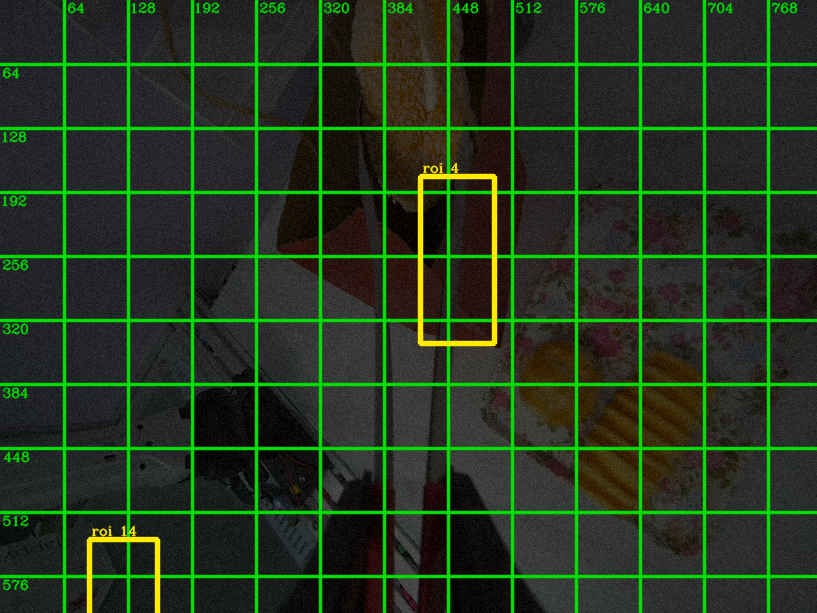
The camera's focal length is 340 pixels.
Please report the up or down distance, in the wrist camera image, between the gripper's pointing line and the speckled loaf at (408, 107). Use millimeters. up 91
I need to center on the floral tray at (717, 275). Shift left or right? right
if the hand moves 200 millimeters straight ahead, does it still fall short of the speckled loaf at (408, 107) no
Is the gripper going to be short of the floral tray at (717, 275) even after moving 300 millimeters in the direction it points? no
